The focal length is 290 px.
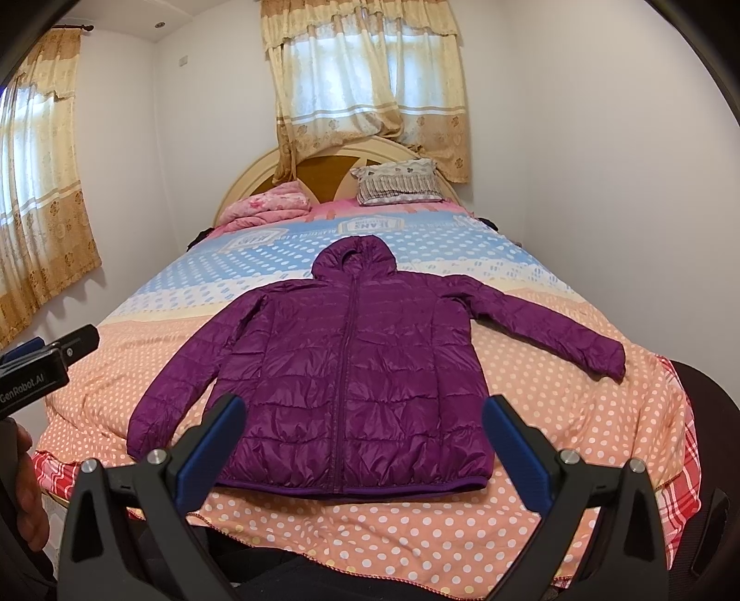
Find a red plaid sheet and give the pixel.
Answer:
(682, 497)

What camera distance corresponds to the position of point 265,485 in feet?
0.988

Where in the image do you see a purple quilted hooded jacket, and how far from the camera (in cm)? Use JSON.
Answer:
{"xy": [351, 364], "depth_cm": 43.6}

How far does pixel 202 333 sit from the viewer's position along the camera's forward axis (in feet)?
1.849

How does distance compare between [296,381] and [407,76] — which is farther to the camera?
[407,76]

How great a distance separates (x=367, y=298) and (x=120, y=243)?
2.036m

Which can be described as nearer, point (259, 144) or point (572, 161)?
point (572, 161)

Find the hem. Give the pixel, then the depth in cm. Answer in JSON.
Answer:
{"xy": [351, 492], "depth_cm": 28.1}

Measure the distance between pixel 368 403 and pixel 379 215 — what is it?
1.263 meters

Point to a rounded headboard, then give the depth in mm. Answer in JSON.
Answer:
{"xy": [259, 170], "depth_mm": 1864}

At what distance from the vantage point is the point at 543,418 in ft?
1.028

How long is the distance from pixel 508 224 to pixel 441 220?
3.684ft

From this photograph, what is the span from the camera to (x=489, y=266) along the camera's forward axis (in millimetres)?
756

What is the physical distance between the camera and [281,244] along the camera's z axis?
112.4 cm

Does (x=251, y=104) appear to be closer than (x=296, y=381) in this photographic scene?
No

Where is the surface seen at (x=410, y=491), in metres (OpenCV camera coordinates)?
(0.056, 0.197, 0.273)

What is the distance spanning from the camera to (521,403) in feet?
1.128

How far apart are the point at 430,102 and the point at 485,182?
2.406 feet

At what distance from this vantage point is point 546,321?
0.462m

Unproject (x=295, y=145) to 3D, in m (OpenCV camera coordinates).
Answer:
(-0.463, -1.218, 1.737)

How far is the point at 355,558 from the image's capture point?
213 mm
